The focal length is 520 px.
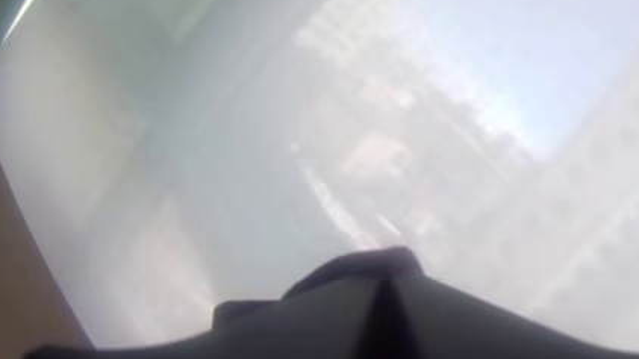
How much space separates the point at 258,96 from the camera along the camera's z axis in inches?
31.01

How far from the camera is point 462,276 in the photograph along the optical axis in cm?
64.8

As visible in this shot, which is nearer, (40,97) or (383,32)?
(383,32)

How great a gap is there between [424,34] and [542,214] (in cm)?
28.7

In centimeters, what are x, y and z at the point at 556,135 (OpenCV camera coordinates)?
(29.3, -5.2, 59.8)

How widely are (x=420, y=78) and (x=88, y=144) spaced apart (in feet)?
2.176

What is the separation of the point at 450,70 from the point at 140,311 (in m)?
0.678

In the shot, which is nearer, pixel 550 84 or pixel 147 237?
pixel 550 84

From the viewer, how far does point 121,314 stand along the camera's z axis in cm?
91.9

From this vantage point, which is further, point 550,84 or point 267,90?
point 267,90

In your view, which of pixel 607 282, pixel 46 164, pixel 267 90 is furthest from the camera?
pixel 46 164

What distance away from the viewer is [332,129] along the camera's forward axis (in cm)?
73.3

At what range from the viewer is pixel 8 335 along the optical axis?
53.7cm

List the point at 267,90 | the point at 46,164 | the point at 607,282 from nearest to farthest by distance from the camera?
the point at 607,282, the point at 267,90, the point at 46,164

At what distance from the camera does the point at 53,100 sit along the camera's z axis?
3.353ft

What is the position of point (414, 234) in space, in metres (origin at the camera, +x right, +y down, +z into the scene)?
(0.124, 0.073, 0.678)

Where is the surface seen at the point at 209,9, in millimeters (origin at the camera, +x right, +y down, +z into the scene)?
(-191, -282, 835)

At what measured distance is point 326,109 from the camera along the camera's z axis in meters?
0.738

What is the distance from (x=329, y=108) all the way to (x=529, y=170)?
0.954 feet

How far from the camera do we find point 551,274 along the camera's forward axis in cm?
59.5

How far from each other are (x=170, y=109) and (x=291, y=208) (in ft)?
0.946

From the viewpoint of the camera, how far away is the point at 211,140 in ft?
2.706

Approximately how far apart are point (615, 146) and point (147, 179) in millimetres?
742
